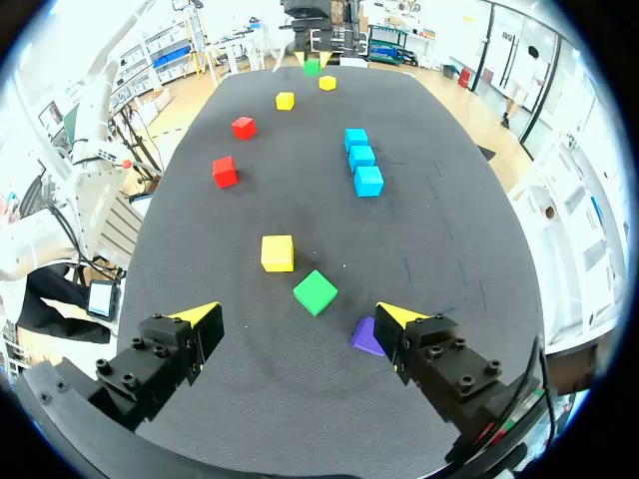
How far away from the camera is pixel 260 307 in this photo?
21.0 centimetres

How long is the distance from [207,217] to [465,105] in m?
3.702

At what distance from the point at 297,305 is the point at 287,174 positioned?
186 mm

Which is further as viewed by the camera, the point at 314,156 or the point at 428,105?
the point at 428,105

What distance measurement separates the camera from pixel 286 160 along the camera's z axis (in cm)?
31.5

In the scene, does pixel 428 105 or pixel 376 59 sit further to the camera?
pixel 376 59

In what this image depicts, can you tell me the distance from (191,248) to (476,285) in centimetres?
38.0

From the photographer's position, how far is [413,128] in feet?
1.183

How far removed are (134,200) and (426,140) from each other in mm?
1245

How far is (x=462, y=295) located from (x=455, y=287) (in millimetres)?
15

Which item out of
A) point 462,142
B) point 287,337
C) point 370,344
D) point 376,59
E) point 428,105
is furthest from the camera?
point 376,59

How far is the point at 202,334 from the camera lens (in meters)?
0.078

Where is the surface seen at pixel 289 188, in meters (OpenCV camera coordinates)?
(-0.024, -0.061, 0.286)

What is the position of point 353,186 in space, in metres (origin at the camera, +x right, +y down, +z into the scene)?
(0.066, -0.065, 0.284)

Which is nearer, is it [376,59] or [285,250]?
[285,250]

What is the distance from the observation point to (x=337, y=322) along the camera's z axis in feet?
0.657

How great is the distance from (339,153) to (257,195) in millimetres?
147

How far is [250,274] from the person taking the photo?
0.229 metres

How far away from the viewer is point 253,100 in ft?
1.427

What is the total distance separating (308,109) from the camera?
395mm

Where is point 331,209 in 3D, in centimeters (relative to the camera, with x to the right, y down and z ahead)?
(3.3, -3.0, 26.7)

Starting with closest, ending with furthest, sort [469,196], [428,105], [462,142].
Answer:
[469,196] → [462,142] → [428,105]

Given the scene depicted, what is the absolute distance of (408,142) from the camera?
1.101 feet
